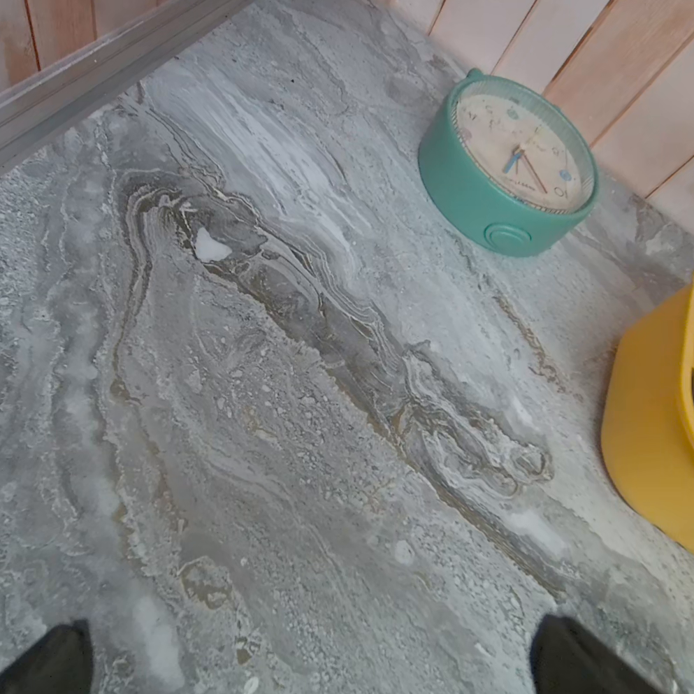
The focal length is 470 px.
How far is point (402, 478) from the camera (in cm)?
23.6
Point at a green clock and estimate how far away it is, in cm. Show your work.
Position in the image: (508, 170)
Edges: (437, 114), (577, 223)
Size in pixels = √((577 - 437)² + (223 - 114)²) = 177 px
Physical size ≈ 11.3 cm
Distance from the camera = focal length · physical size / size in pixels = 470 · 11.3 / 177 = 30.0 cm
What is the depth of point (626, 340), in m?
0.298
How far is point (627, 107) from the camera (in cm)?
41.1
